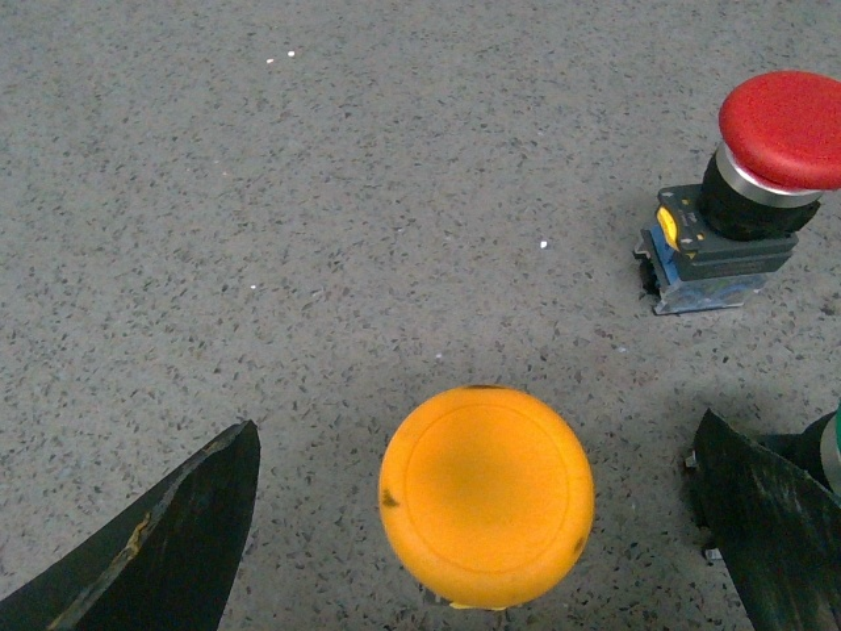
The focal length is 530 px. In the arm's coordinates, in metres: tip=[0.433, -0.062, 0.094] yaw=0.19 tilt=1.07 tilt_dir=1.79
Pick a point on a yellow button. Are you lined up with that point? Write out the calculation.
Yellow button: at (485, 496)
Spot straight below the gripper: (472, 418)
Offset right in the image ≈ 0.001 m
Offset up in the image ≈ -0.016 m
Image right, in the arm's axes = (cos(yaw), sin(yaw)) = (cos(0.19), sin(0.19)) = (0.982, 0.189)
Image up, in the arm's axes = (-sin(yaw), cos(yaw)) = (-0.189, 0.982)
Move = offset right × image right + offset up × image up = 0.001 × (0.982, 0.189) + (-0.016) × (-0.189, 0.982) = (0.004, -0.016) m
New position = tip + move = (0.433, -0.062) + (0.004, -0.016) = (0.437, -0.078) m
Length of the move = √(0.004² + (-0.016)²) = 0.016 m
Lined up (within 0.02 m)? 0.016 < 0.02, so yes
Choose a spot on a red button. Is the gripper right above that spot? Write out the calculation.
Red button: at (786, 129)
Spot straight below the gripper: (472, 418)
Offset right in the image ≈ 0.080 m
Offset up in the image ≈ 0.072 m
Image right, in the arm's axes = (cos(yaw), sin(yaw)) = (cos(0.19), sin(0.19)) = (0.982, 0.189)
Image up, in the arm's axes = (-sin(yaw), cos(yaw)) = (-0.189, 0.982)
Move = offset right × image right + offset up × image up = 0.080 × (0.982, 0.189) + 0.072 × (-0.189, 0.982) = (0.065, 0.086) m
New position = tip + move = (0.433, -0.062) + (0.065, 0.086) = (0.498, 0.024) m
Length of the move = √(0.065² + 0.086²) = 0.108 m
Lined up (within 0.02 m)? 0.108 ≥ 0.02, so no
